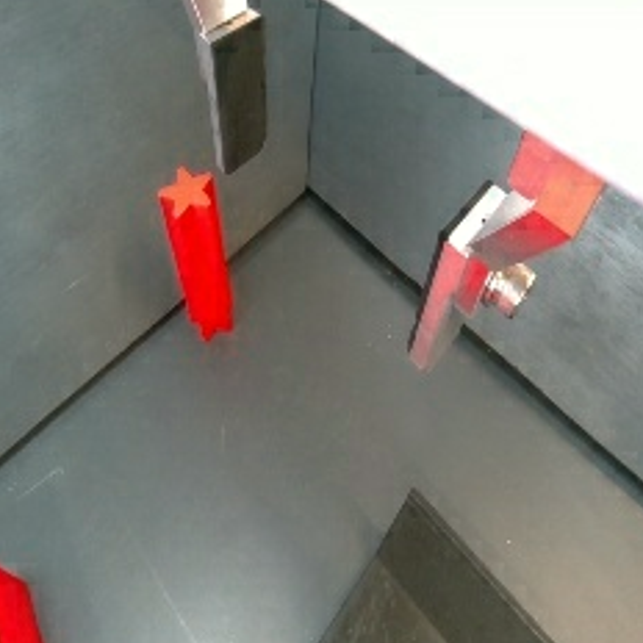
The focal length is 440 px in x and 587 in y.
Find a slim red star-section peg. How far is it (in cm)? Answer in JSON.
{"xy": [189, 206], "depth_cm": 26.8}
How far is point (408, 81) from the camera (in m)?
0.357
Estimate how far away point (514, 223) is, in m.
0.093
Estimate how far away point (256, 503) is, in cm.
28.5
